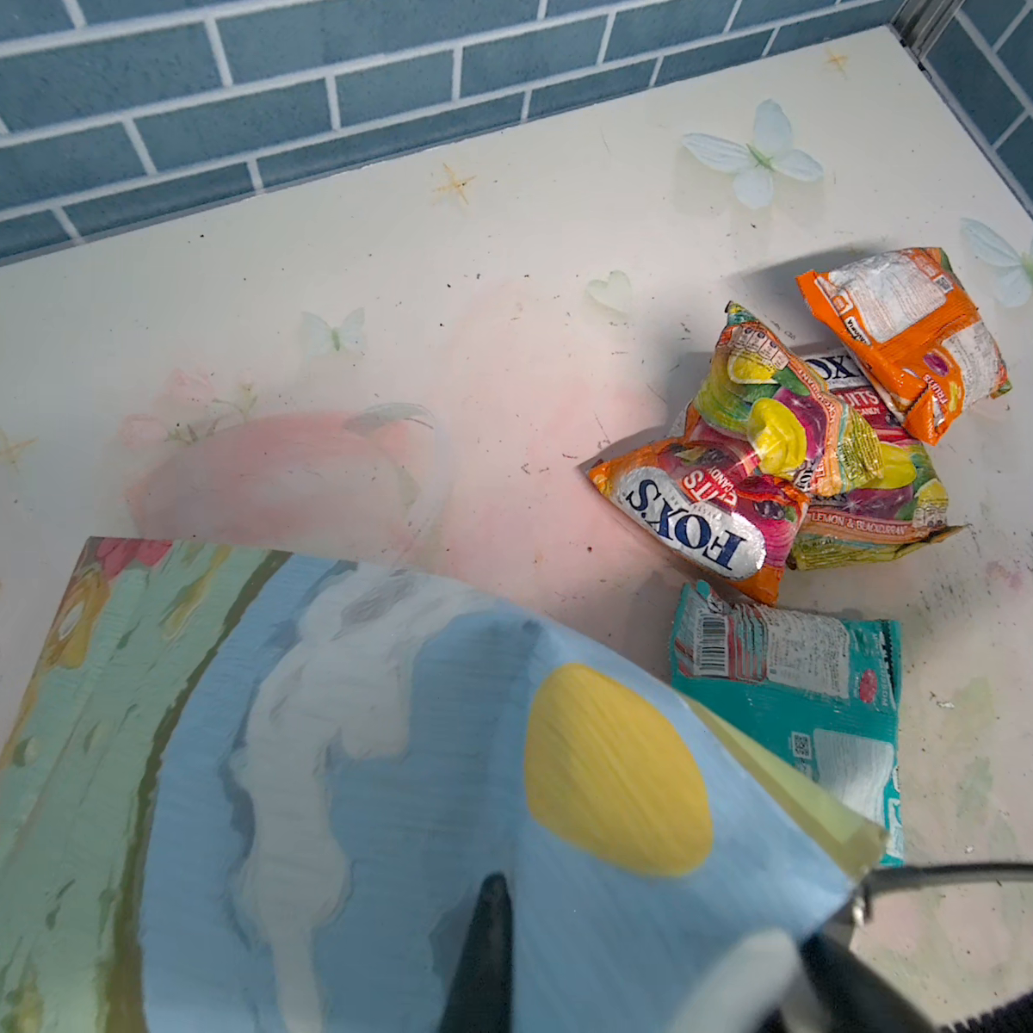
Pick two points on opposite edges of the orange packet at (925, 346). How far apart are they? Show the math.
Actual size ≈ 11.2 cm
Edge pixels: (861, 259), (967, 403)
Size in pixels = √((967 - 861)² + (403 - 259)²) = 179 px
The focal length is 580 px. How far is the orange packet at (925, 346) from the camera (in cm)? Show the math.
Distance from the camera = focal length × actual size / size in pixels = 580 × 11.2 / 179 = 36.3 cm
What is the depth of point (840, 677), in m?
0.328
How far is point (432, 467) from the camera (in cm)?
36.4
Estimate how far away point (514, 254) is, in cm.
41.5
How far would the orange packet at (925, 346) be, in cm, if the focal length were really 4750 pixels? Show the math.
Distance from the camera = focal length × actual size / size in pixels = 4750 × 11.2 / 179 = 297.2 cm
